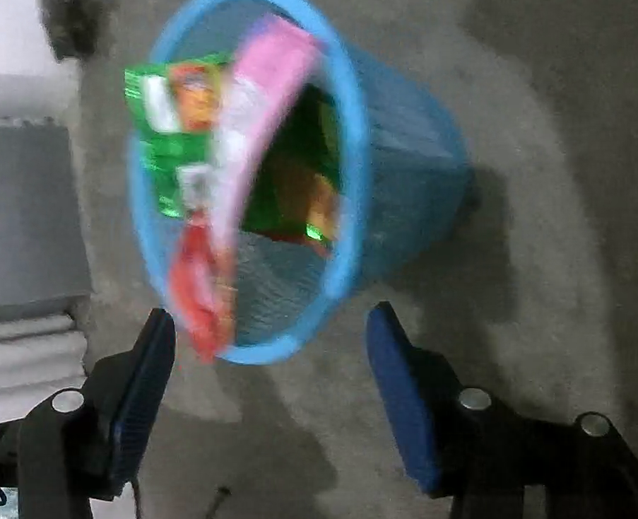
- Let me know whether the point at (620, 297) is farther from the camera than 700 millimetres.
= no
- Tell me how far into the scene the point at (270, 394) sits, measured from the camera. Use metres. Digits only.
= 0.622
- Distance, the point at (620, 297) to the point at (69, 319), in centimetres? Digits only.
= 153.5
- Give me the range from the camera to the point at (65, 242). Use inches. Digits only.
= 44.8
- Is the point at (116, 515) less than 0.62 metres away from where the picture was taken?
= no
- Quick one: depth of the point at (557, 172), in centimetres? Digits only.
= 32.4
